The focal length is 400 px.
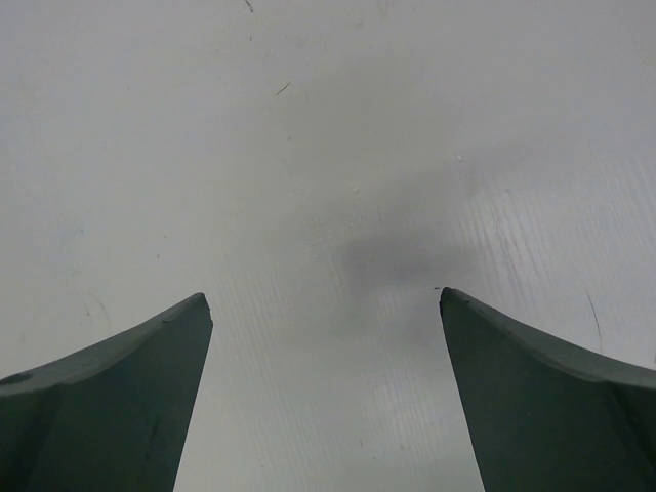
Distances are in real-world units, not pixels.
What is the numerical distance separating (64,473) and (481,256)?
240mm

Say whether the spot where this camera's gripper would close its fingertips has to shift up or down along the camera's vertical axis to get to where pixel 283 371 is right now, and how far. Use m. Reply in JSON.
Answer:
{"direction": "down", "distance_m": 0.070}

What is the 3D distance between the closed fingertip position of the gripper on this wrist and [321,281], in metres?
0.131

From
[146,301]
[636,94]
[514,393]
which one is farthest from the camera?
[146,301]

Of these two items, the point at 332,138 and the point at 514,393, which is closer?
the point at 514,393

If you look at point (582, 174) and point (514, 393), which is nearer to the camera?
point (514, 393)

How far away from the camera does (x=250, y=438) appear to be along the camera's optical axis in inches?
11.80

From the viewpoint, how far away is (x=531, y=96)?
25.0cm

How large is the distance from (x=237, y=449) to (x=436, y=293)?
19.2 centimetres

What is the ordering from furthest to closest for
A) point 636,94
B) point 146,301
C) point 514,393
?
point 146,301 → point 636,94 → point 514,393

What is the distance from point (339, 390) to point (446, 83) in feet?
0.725

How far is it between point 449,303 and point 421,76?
0.612 feet

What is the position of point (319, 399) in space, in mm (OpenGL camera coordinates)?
(-6, -106, -284)

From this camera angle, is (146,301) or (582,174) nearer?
(582,174)

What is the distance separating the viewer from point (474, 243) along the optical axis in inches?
10.14

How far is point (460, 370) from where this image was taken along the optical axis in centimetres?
12.8

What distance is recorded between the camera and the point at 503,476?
0.320ft

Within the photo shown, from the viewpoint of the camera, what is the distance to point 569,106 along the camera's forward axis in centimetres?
24.5

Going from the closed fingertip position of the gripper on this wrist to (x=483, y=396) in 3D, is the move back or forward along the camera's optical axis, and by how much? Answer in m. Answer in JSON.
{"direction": "back", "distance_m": 0.040}

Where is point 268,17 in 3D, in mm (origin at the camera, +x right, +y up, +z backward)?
(-44, 175, -295)

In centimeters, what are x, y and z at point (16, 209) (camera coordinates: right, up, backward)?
(-28.6, 3.9, -36.3)

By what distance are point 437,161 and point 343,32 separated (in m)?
0.114

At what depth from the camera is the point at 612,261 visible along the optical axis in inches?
9.46

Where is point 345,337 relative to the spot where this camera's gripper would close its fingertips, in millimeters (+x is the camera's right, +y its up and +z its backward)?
(14, -42, -127)

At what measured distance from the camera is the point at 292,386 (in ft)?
0.947

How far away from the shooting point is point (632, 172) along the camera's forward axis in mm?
238

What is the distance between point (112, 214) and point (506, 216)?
0.992ft
